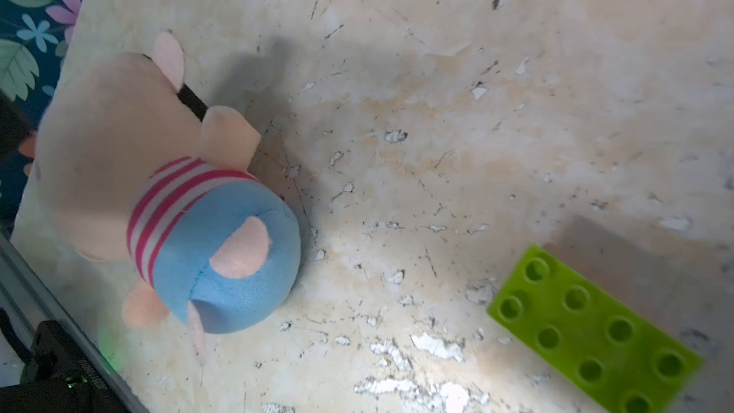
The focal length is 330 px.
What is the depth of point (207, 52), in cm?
27.0
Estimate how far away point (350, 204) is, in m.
0.203
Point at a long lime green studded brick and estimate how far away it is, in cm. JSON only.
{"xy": [627, 364], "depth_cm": 10.9}
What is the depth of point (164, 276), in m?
0.161
